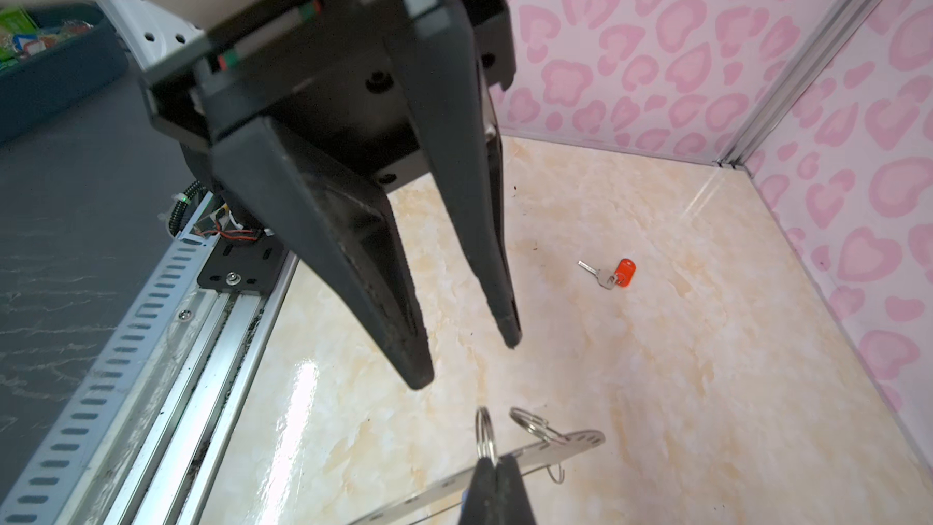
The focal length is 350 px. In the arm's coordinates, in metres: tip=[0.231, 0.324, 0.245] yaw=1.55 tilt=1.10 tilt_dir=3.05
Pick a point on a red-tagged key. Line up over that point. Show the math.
Red-tagged key: at (613, 274)
Where the gripper would land: (448, 524)
Error right in the image: about 0.197 m
Error up in the image: about 0.255 m
Image right, in the arm's axes = (cos(yaw), sin(yaw)) = (cos(1.55), sin(1.55)) = (0.021, 1.000)
Image up, in the arm's axes = (-sin(yaw), cos(yaw)) = (-1.000, 0.021)
Move = error right * image right + error up * image up = 0.197 * (0.021, 1.000) + 0.255 * (-1.000, 0.021) = (-0.251, 0.202) m
New position = tip + move = (0.231, 0.324) + (-0.251, 0.202) = (-0.020, 0.526) m
Distance to move = sqrt((-0.251)^2 + 0.202^2) = 0.322 m
Lined up before moving (within 0.02 m)? 0.322 >= 0.02, so no
